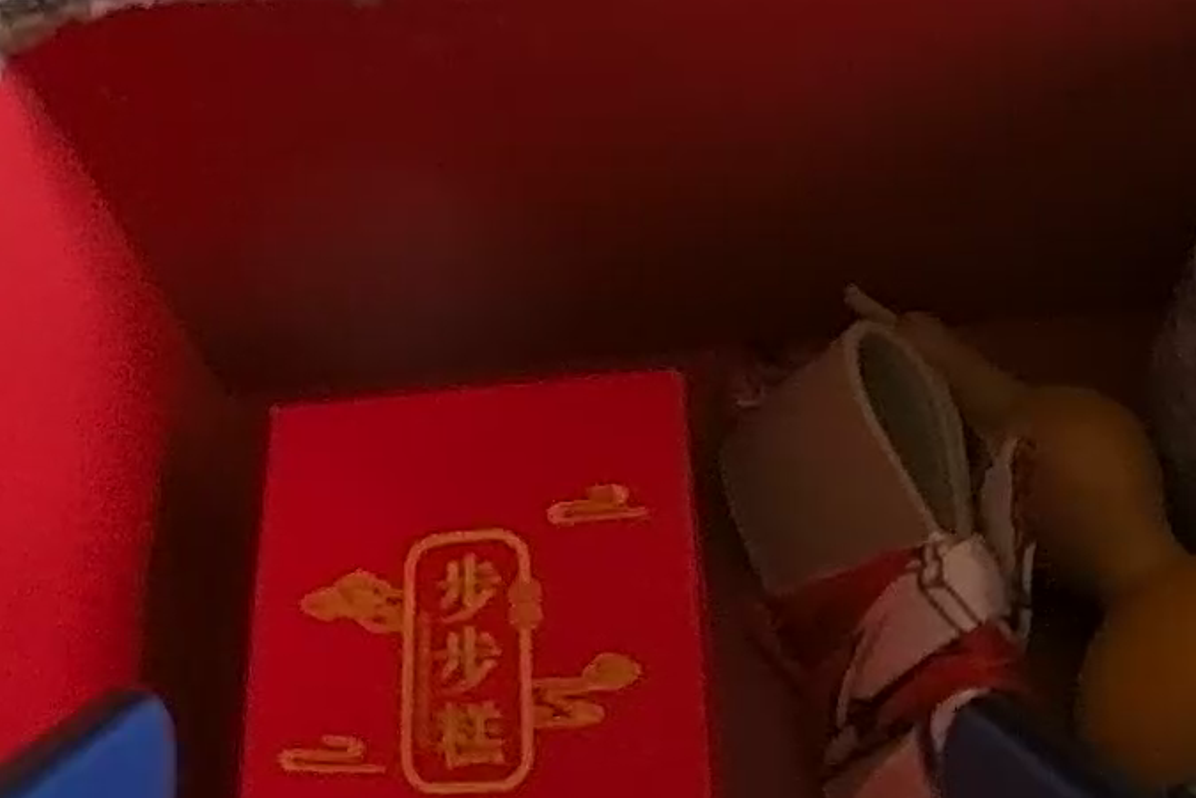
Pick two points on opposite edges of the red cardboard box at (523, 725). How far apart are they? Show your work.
Actual span ≈ 8.0 cm
Endpoints: (244, 735), (706, 719)
Span in the image = √((706 − 244)² + (735 − 719)²) = 462 px
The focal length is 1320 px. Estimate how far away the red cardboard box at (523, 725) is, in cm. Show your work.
Depth = focal length × actual span ÷ span in the image = 1320 × 8.0 ÷ 462 = 22.9 cm
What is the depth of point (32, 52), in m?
0.204
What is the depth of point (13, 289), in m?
0.200
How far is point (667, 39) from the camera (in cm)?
21.5
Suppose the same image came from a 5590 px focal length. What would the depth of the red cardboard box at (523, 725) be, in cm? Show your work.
Depth = focal length × actual span ÷ span in the image = 5590 × 8.0 ÷ 462 = 96.8 cm
